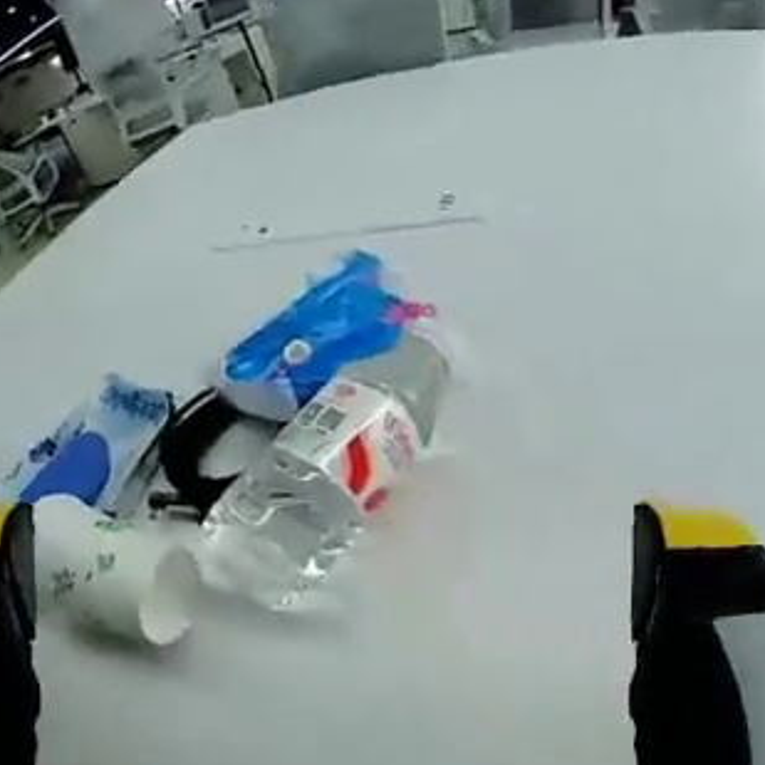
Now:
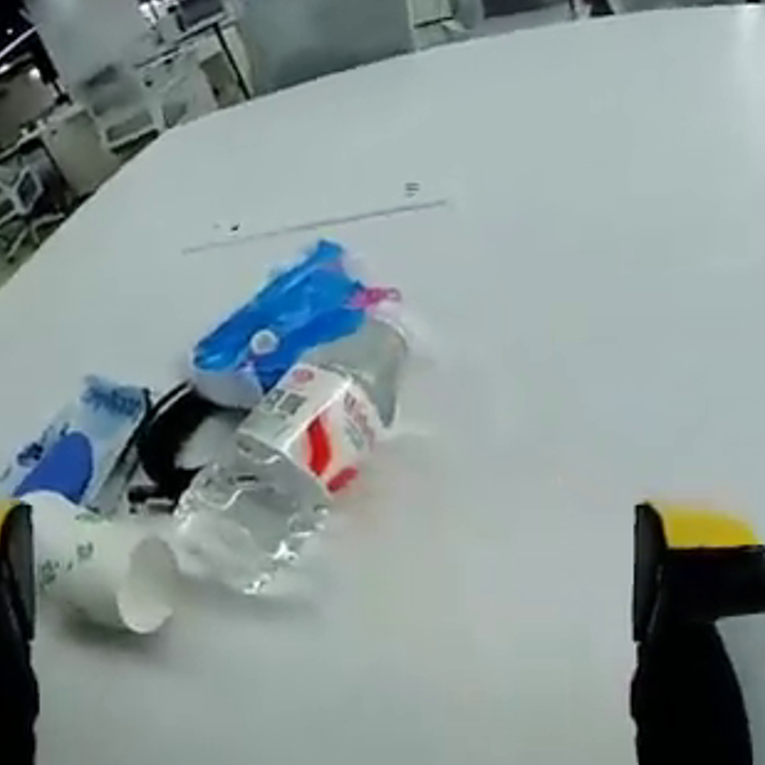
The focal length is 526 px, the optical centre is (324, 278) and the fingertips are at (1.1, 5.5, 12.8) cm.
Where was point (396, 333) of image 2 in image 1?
[436, 350]
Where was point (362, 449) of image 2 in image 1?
[400, 468]
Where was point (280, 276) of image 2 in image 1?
[317, 285]
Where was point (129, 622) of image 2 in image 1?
[149, 633]
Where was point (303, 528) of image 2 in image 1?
[335, 545]
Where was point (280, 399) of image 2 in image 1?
[319, 414]
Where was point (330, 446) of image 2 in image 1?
[369, 465]
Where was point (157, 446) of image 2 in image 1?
[179, 451]
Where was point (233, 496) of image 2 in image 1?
[268, 512]
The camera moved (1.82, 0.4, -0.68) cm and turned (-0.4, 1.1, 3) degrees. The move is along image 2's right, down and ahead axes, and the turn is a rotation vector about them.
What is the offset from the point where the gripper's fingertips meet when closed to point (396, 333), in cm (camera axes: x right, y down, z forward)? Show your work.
Same point in image 1: (436, 350)
Lens distortion: small
Corrected for the turn = (436, 350) rotated by (0.4, -1.1, -3) degrees = (429, 340)
Shift in x = 429 − 396 = 33 px
Pixels from centre = 429 − 324 = 105 px
Depth = (focal length × move right − pixels from centre × move ahead) ÷ shift = (526 × 1.82 − 105 × (-0.68)) ÷ 33 = (957.32 − (-71.4)) ÷ 33 = 1028.72 ÷ 33 = 31.2 cm
Right of the camera = (x − centre x) × depth ÷ focal length = (396 − 324) × 31.2 ÷ 526 = 4.3 cm
Down from the camera = (y − centre y) × depth ÷ focal length = (333 − 278) × 31.2 ÷ 526 = 3.3 cm
From the fingertips = (right, down, depth) − fingertips = (4.3, 3.3, 31.2) − (1.1, 5.5, 12.8) = (3.2, -2.2, 18.4) cm
Between the fingers? no
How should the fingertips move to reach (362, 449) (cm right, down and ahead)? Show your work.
Same point in image 1: (400, 468)
Lens distortion: too large to triangulate
Estimated depth ≈ 25.7 cm
Right of the camera ≈ 1.9 cm
Down from the camera ≈ 8.7 cm
From the fingertips = (right, down, depth) − fingertips = (1.9, 8.7, 25.7) − (1.1, 5.5, 12.8) = (0.8, 3.2, 12.9) cm
Between the fingers? no
